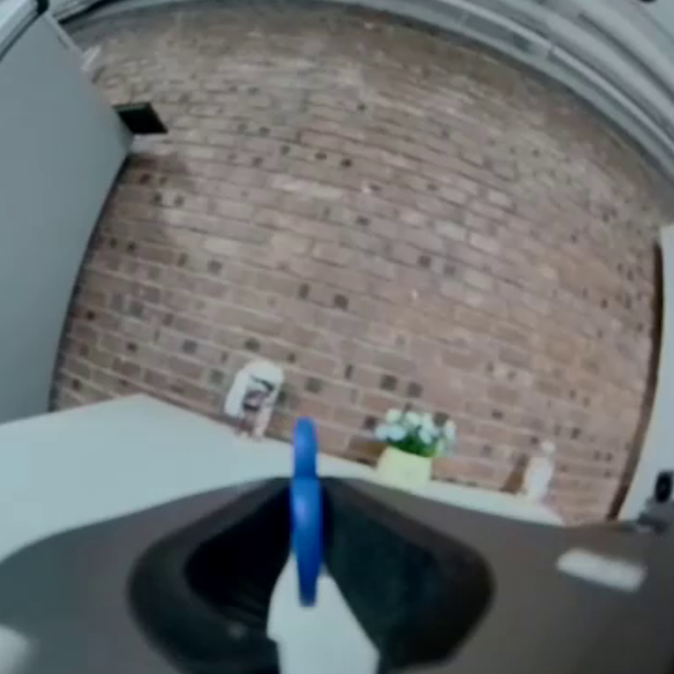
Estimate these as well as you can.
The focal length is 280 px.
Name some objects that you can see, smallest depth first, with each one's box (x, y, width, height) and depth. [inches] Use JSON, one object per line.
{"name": "white flowers", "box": [375, 409, 81, 48], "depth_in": 23.4}
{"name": "white bottle", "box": [519, 441, 37, 61], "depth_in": 23.6}
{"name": "yellow-green flower pot", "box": [377, 446, 56, 43], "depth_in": 23.7}

